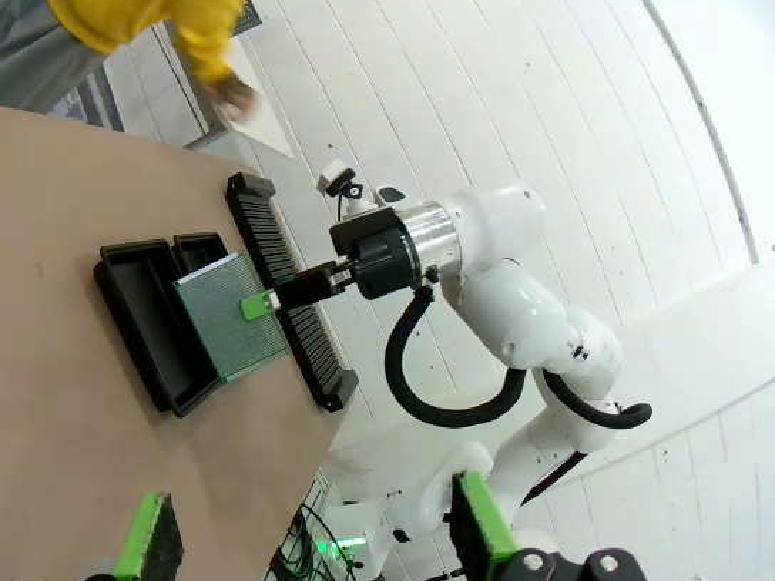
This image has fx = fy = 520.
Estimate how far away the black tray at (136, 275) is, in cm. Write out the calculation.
Actual span ~ 19.0 cm
Edges: (125, 243), (197, 403)
Span in pixels = sqrt((197 - 125)**2 + (403 - 243)**2) = 175 px
Depth = focal length * actual span / span in pixels = 520 * 19.0 / 175 = 56.5 cm
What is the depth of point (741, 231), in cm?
161.1
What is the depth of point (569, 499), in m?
2.00
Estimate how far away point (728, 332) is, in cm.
166.1
